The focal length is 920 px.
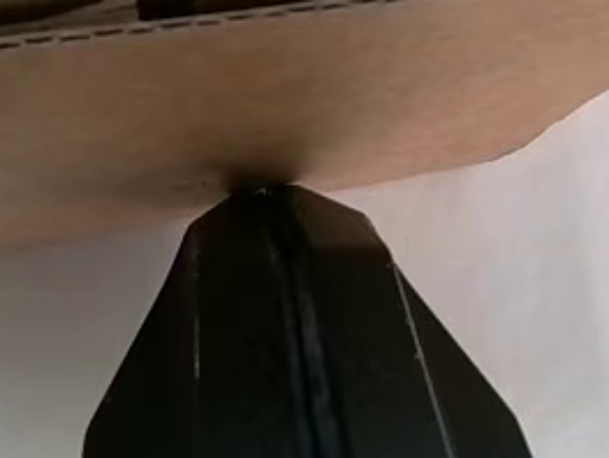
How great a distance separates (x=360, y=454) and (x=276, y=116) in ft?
0.092

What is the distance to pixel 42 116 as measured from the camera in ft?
0.212

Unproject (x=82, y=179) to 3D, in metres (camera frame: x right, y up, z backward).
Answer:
(-0.020, 0.004, -0.079)

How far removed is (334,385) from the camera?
2.50 inches

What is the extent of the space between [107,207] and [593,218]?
66 millimetres

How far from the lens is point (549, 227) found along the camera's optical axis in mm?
122

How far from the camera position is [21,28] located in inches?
2.17

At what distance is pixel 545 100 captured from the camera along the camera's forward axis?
0.294 feet

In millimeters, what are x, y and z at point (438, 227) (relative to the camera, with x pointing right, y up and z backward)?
(16, 0, -117)

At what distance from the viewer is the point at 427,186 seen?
0.384ft

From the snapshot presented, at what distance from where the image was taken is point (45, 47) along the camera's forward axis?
55 millimetres

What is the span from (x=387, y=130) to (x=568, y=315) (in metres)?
0.047

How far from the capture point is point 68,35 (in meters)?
0.055

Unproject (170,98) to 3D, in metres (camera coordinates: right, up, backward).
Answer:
(-0.010, 0.010, -0.066)

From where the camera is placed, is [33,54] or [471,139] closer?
[33,54]

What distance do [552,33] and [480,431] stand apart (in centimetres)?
3.1

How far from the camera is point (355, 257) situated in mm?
72

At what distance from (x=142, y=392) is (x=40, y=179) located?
2.3 centimetres
